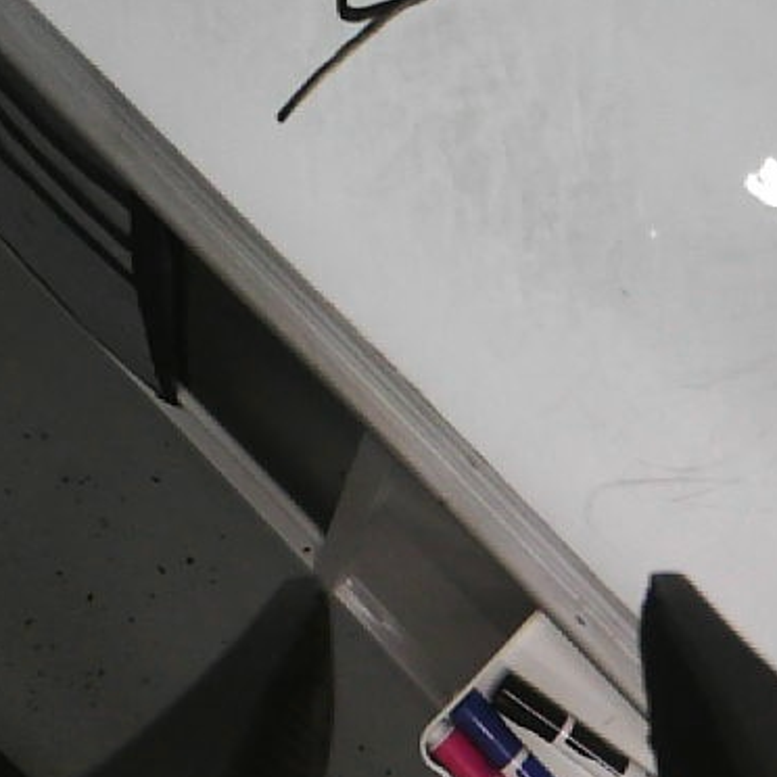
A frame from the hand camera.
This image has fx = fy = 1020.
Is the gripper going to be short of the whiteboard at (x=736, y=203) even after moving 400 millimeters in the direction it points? No.
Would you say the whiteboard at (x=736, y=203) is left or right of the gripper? right
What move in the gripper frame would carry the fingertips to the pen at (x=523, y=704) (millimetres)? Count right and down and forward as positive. (14, 216, 259)
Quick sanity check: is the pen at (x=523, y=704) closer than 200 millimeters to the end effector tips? No.
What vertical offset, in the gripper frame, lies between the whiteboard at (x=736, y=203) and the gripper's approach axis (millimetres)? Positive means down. -18
